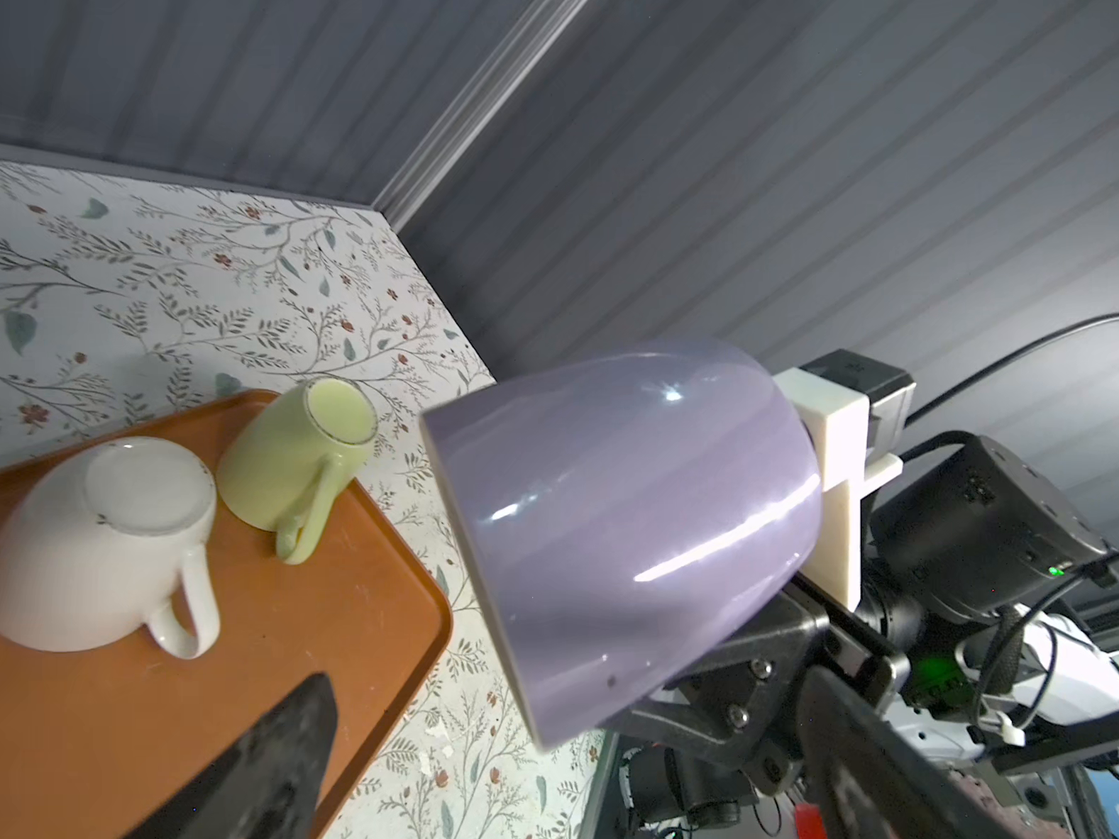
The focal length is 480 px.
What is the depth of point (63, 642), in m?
0.245
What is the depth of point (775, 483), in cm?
11.2
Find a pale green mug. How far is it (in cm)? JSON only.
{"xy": [291, 465], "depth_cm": 32.8}
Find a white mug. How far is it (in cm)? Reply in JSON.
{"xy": [91, 545], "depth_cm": 21.1}
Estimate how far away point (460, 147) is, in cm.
71.3
